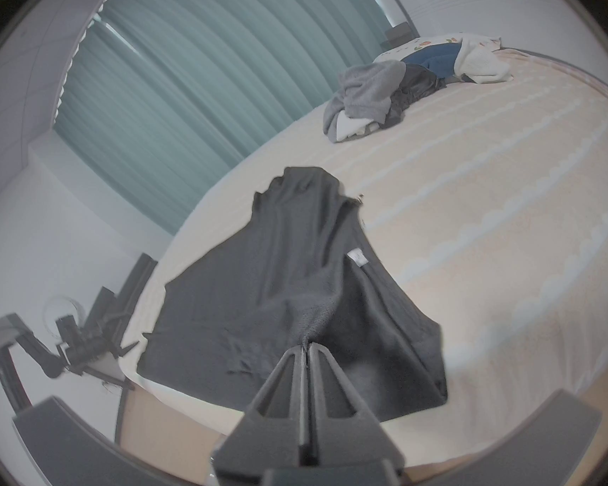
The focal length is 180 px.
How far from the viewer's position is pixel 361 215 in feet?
0.716

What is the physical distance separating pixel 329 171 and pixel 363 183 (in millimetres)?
103

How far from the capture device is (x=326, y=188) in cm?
27.6

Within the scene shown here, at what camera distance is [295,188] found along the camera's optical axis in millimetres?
344

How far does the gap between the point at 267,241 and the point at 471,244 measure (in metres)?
0.261

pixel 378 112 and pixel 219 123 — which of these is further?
pixel 219 123

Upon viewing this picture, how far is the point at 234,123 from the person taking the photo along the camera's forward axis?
137.8 cm

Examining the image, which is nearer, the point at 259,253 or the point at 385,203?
the point at 385,203

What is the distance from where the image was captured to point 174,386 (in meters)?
0.203

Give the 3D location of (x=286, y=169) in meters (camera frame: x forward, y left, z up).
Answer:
(0.447, 0.043, 0.187)

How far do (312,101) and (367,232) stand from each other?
156.0 cm

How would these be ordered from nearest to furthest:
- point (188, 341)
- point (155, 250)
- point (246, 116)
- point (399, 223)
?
point (399, 223) → point (188, 341) → point (246, 116) → point (155, 250)

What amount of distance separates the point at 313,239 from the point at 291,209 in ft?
0.351

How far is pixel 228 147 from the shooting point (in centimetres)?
152.8

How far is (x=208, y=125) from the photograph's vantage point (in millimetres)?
1374

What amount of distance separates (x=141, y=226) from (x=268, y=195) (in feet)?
8.274

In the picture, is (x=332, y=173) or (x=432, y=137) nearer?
(x=432, y=137)

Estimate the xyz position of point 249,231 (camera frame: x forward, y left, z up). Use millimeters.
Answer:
(363, 111, 25)

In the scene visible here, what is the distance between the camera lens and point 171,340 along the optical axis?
29.0 cm

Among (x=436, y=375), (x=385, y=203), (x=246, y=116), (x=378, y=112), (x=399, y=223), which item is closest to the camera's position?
(x=436, y=375)

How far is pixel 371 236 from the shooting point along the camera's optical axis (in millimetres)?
191

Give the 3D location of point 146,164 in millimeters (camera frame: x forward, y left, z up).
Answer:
(1554, 1742, 901)

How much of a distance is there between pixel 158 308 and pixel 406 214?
2.358 ft
